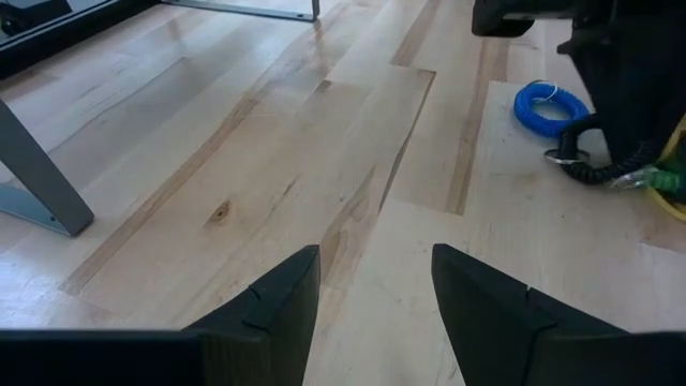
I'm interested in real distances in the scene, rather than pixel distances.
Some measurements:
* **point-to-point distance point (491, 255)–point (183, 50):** 33 cm
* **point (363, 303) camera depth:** 15 cm
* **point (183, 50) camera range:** 33 cm
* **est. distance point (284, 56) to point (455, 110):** 17 cm
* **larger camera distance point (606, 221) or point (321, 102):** point (321, 102)
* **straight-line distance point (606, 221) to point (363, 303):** 14 cm
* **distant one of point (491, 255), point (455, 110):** point (455, 110)
